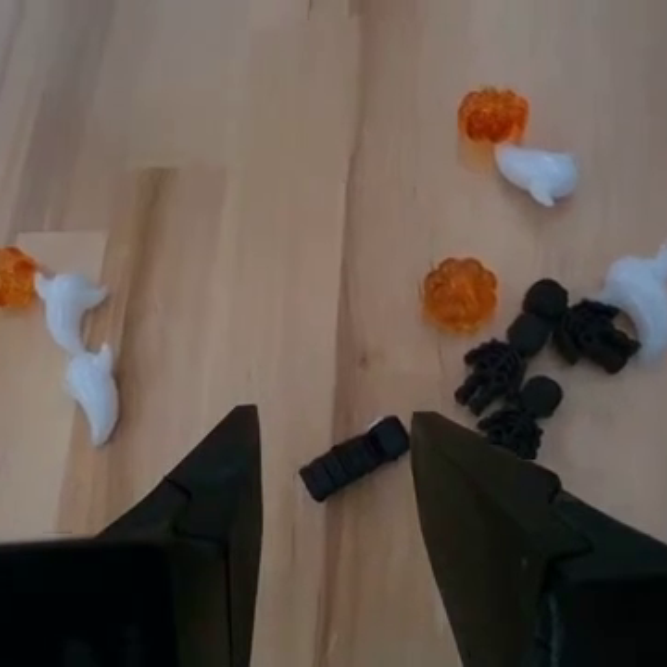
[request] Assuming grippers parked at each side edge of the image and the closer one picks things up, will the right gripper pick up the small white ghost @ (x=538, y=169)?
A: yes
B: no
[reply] A
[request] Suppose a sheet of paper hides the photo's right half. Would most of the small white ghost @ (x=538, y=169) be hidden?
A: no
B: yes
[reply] B
